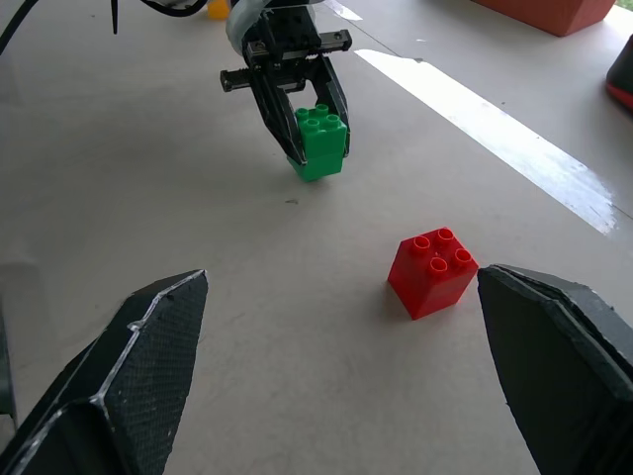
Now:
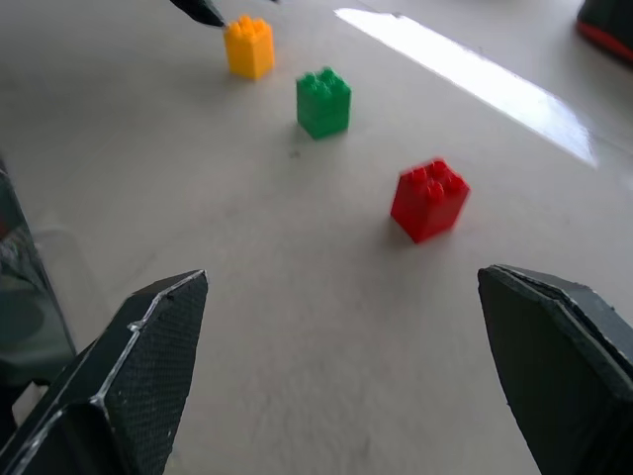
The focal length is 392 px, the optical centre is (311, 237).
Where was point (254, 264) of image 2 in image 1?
[230, 324]
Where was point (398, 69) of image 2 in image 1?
[413, 117]
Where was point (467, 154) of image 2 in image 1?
[479, 219]
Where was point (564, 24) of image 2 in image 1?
[594, 83]
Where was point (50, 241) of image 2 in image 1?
[16, 274]
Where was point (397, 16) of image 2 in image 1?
[418, 62]
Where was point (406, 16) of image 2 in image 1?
[429, 63]
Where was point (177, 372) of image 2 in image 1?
on the gripper
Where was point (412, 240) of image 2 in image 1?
[410, 315]
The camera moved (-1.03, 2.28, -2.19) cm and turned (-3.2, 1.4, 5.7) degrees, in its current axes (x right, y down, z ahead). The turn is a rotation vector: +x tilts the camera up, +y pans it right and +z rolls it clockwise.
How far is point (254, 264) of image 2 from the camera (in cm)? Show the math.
Same point in image 1: (230, 324)
Lens distortion: small
Corrected for the turn = (230, 324) rotated by (3.2, -1.4, -5.7) degrees = (229, 310)
Parallax in y = 310 − 264 = 46 px
Pixels from centre = 310 − 237 = 73 px
Depth = (focal length × move down − pixels from centre × move ahead) / parallax = (392 × 2.28 − 73 × (-2.19)) / 46 = (893.76 − (-159.87)) / 46 = 1053.63 / 46 = 22.9 cm
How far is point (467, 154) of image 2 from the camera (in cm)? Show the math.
Same point in image 1: (479, 219)
Lens distortion: small
Corrected for the turn = (479, 219) rotated by (3.2, -1.4, -5.7) degrees = (465, 181)
Parallax in y = 181 − 154 = 27 px
Pixels from centre = 181 − 237 = -56 px
Depth = (focal length × move down − pixels from centre × move ahead) / parallax = (392 × 2.28 − (-56) × (-2.19)) / 27 = (893.76 − 122.64) / 27 = 771.12 / 27 = 28.6 cm
